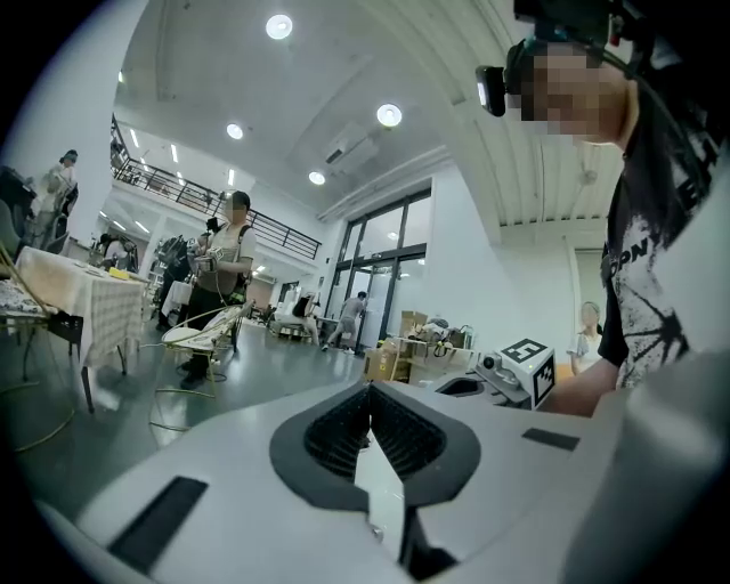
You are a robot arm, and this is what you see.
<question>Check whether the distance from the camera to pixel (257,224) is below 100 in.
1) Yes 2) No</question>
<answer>2</answer>
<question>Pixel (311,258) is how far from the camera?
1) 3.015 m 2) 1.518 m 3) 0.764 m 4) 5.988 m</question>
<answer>4</answer>
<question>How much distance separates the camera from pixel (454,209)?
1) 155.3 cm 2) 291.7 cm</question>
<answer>2</answer>
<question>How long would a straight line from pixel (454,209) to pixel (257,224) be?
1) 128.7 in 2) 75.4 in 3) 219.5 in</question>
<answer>3</answer>
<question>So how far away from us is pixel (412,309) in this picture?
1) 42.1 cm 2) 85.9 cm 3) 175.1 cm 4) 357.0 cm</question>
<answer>4</answer>
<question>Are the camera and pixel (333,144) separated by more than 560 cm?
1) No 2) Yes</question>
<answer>1</answer>
